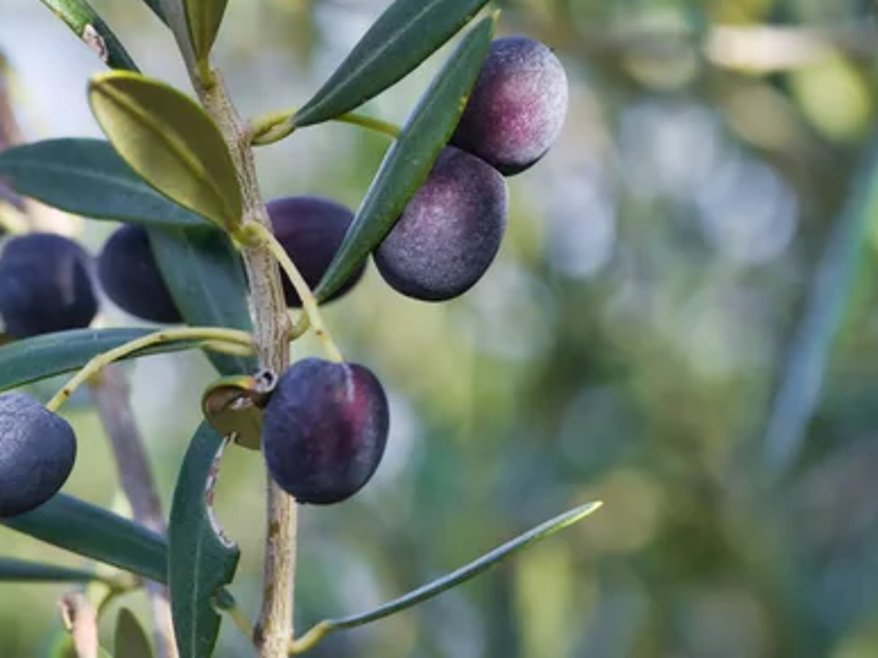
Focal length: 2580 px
- Work out how far point (295, 423) is from the camera's viewpoint.
- 30.6 centimetres
- The olive leaf at (410, 157) or point (73, 530), farther from camera?
- point (73, 530)
- Now find how far point (73, 530) is from the dark purple olive at (446, 229).
- 8.0 centimetres
- please estimate depth for the leaf stem at (148, 344)
- 31.7 centimetres
- farther from camera: the dark purple olive at (446, 229) than point (152, 252)? Answer yes or no.
- no
- How far off is the branch stem at (297, 286) from whoever took this picture?
- 30.7 centimetres
- please estimate depth for point (356, 455)
- 31.0 centimetres
- Measure the branch stem at (297, 286) to the leaf stem at (148, 344), straight line.
- 2.3 centimetres
